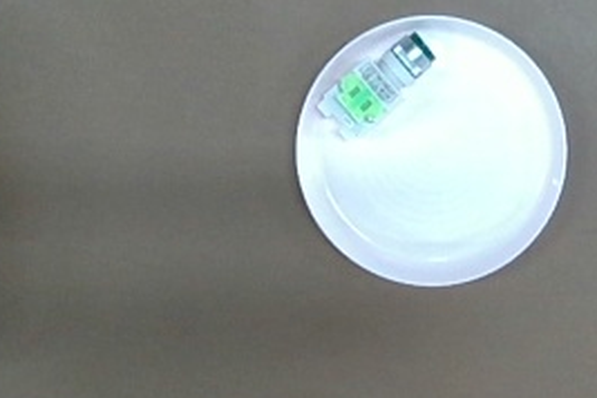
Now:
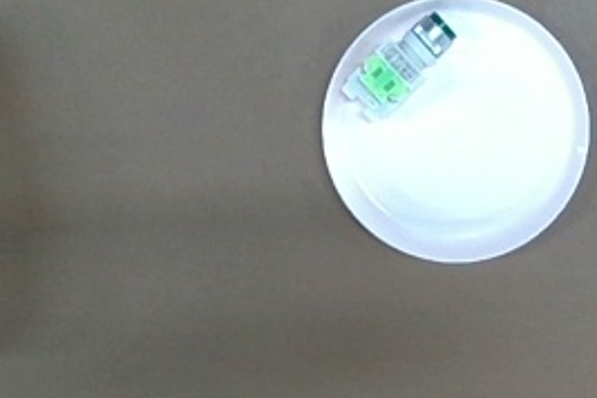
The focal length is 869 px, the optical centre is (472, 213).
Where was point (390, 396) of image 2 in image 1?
out of view
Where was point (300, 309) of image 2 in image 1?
[267, 326]
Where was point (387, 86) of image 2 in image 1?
[364, 105]
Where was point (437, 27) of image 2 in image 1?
[416, 48]
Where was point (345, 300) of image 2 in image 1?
[313, 319]
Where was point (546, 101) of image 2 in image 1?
[525, 126]
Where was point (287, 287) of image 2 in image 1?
[254, 303]
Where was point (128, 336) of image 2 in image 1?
[89, 347]
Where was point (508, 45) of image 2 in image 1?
[489, 68]
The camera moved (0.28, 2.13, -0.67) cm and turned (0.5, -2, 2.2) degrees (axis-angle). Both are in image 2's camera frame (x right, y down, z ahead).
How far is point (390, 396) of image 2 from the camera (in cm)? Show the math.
In image 1: out of view, so can't triangulate
Estimated depth ~ 64.0 cm
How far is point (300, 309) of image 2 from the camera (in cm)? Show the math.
In image 1: (267, 326)
Lens distortion: small
With the camera's turn undone = (267, 326) rotated by (-0.5, 2, -2.2) degrees = (303, 340)
Shift in y = 340 - 309 = 31 px
Pixels from centre = 340 - 213 = 127 px
Depth = (focal length * move down - pixels from centre * move ahead) / shift = (869 * 2.13 - 127 * (-0.67)) / 31 = (1850.97 - (-85.09)) / 31 = 1936.06 / 31 = 62.5 cm
